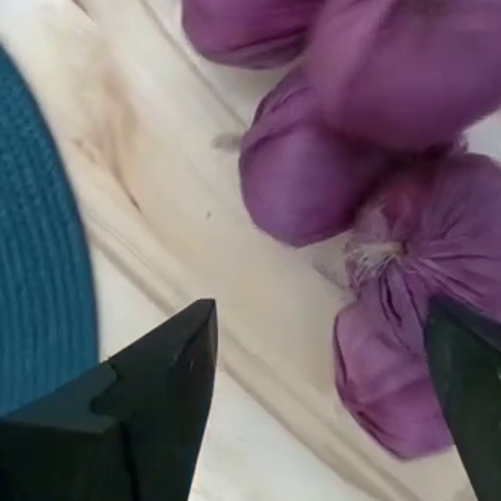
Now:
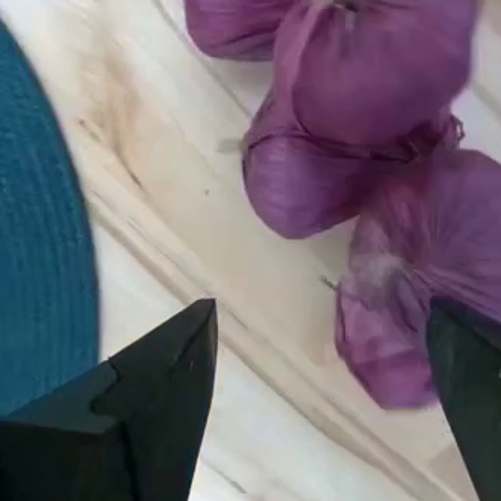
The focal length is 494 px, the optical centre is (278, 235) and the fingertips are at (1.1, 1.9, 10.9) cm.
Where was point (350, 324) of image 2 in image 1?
[351, 363]
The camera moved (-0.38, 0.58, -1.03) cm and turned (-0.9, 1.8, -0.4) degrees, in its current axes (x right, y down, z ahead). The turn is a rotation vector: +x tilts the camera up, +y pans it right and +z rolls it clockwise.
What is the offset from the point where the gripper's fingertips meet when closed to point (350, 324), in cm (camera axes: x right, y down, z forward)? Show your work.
Match in image 1: (351, 363)
Lens distortion: small
Without the rotation = (351, 363) rotated by (0.9, -1.8, 0.4) degrees = (334, 355)
Shift in y = 355 - 324 = 31 px
Pixels from centre = 355 - 235 = 120 px
Depth = (focal length * move down - pixels from centre * move ahead) / shift = (494 * 0.58 - 120 * (-1.03)) / 31 = (286.52 - (-123.6)) / 31 = 410.12 / 31 = 13.2 cm
Right of the camera = (x - centre x) * depth / focal length = (350 - 278) * 13.2 / 494 = 1.9 cm
Down from the camera = (y - centre y) * depth / focal length = (324 - 235) * 13.2 / 494 = 2.4 cm
Offset = (right, down, depth) - fingertips = (1.9, 2.4, 13.2) - (1.1, 1.9, 10.9) = (0.8, 0.5, 2.3) cm
Between the fingers? no
